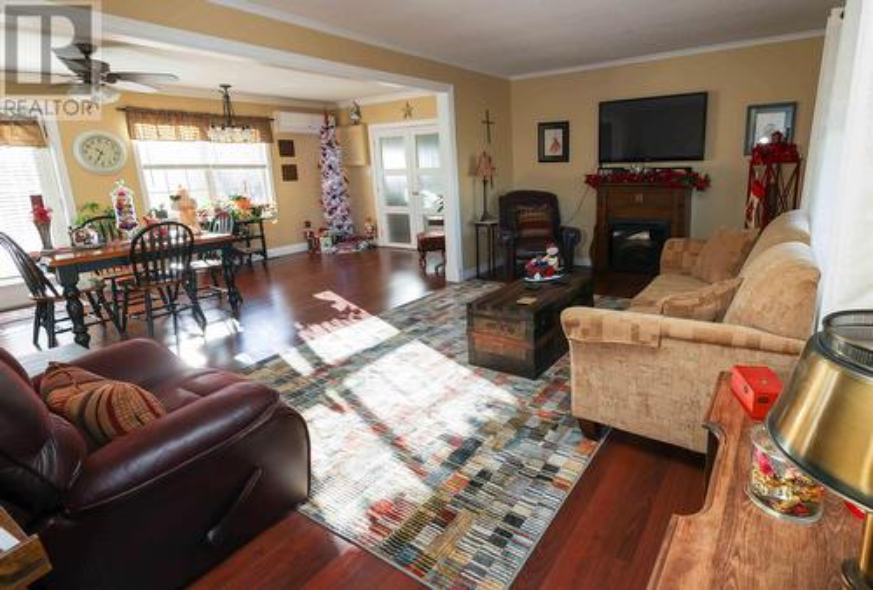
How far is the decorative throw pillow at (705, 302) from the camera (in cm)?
204.3
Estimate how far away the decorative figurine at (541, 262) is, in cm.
352.0
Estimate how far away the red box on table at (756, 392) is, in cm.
139.4
